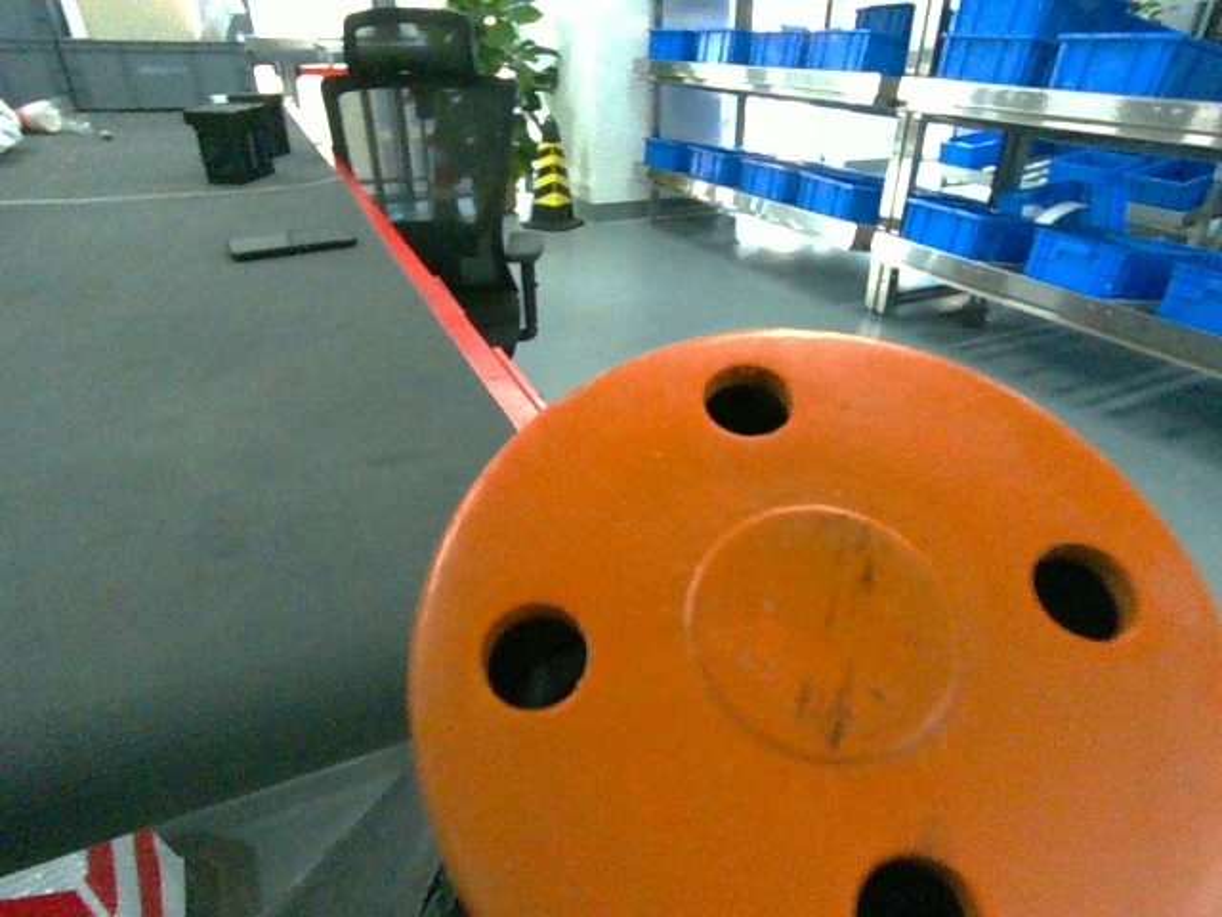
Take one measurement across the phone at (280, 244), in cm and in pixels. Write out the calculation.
True span ≈ 16.6 cm
Endpoints: (229, 251), (350, 235)
Span in pixels = √((350 - 229)² + (251 - 235)²) = 122 px
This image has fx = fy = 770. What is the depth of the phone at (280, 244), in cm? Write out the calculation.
Depth = focal length × true span / span in pixels = 770 × 16.6 / 122 = 104.8 cm
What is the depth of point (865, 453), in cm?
8.0
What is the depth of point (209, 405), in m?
0.662
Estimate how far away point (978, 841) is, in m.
0.062
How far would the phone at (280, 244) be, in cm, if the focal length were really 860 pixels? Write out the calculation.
Depth = focal length × true span / span in pixels = 860 × 16.6 / 122 = 117.0 cm
